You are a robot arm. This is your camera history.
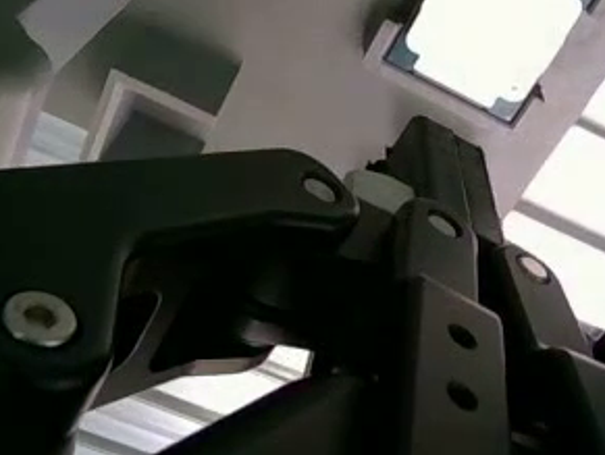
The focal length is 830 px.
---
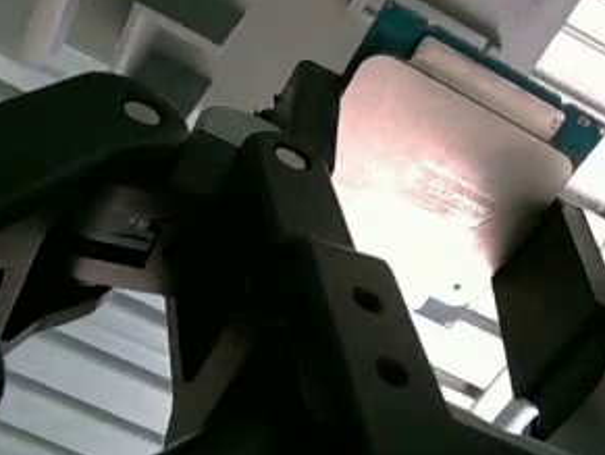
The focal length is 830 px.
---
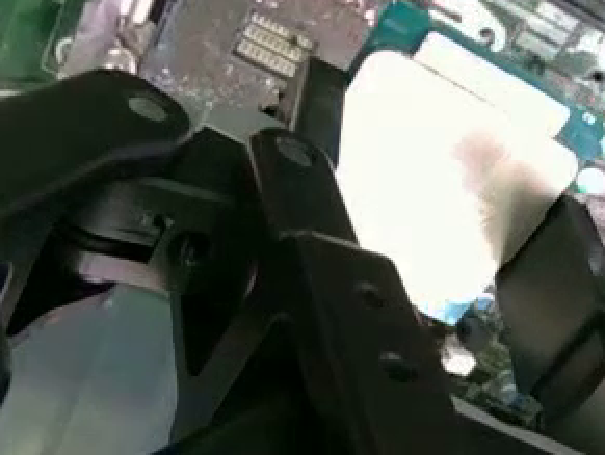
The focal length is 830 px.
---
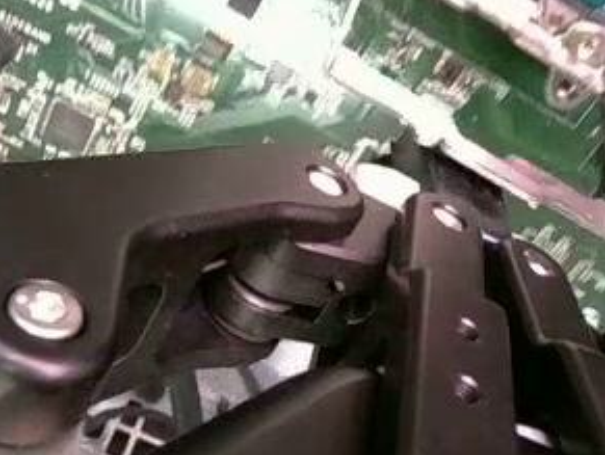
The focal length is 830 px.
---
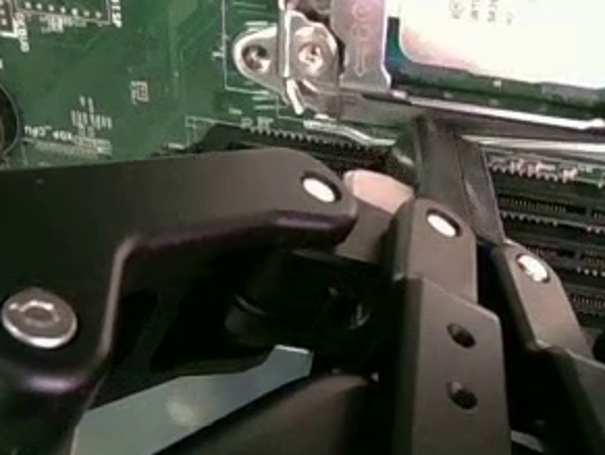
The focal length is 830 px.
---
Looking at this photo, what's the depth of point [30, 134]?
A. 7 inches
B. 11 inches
A.

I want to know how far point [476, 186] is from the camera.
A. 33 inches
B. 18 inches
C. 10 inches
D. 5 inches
D.

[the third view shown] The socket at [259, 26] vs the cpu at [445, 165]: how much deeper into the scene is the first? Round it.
3 inches.

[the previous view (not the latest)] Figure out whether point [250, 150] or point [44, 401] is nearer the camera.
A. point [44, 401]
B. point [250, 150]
A.

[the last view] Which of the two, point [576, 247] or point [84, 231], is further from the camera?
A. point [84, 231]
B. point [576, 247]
B.

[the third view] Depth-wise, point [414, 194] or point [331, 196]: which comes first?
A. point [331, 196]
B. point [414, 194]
A.

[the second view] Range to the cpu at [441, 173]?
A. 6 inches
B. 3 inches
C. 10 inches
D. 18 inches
A.

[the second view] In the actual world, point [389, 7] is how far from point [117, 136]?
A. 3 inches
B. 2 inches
B.

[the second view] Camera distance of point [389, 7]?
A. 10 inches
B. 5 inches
B.

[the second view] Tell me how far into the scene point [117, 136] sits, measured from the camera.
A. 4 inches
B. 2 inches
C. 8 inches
A.

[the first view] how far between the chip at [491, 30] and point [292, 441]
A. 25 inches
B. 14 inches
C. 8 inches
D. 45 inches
C.

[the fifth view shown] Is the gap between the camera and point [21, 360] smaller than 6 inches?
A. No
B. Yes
B.

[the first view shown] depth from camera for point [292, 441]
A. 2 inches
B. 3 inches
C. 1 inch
B.

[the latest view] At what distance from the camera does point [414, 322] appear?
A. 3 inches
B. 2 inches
A.

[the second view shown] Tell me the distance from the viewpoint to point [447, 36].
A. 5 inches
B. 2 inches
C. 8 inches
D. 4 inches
A.

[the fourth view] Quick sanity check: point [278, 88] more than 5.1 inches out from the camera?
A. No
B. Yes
B.

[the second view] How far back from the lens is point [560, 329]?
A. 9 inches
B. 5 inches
B.

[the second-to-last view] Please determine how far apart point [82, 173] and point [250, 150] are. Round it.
1 inch.

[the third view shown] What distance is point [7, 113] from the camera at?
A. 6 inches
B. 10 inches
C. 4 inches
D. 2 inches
C.

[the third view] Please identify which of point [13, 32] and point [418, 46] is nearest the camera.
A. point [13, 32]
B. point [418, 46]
B.

